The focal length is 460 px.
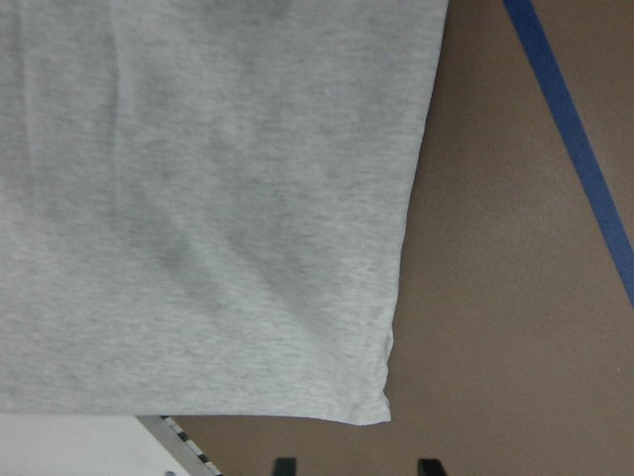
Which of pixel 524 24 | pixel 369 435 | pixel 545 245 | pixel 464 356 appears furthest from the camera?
pixel 369 435

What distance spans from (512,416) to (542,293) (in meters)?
0.076

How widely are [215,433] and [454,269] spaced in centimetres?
17.0

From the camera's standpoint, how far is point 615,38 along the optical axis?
19.1 centimetres

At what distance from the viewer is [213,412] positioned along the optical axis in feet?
0.856

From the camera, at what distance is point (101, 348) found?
0.812 feet

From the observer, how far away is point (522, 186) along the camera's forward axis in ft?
0.699

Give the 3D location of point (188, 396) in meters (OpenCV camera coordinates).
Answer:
(-0.073, 0.090, 0.258)

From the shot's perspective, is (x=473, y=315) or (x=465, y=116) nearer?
(x=465, y=116)

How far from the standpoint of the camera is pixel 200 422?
27.2cm

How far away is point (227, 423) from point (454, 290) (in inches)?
6.03

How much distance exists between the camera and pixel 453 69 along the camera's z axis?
7.80 inches

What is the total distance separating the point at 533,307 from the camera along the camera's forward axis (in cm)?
23.2

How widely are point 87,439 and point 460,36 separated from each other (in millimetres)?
303

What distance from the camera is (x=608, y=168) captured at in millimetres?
208

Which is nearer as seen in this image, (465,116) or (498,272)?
(465,116)

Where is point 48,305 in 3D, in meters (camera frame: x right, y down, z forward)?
(-0.141, 0.036, 0.238)

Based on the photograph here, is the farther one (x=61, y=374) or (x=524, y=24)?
(x=61, y=374)

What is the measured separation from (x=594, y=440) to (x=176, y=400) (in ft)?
0.777

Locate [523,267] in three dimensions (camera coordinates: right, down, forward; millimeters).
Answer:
(101, 15, 226)

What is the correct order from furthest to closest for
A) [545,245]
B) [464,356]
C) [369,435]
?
[369,435] > [464,356] > [545,245]

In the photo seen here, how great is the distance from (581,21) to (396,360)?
18.0 centimetres

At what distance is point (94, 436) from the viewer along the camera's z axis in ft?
0.917
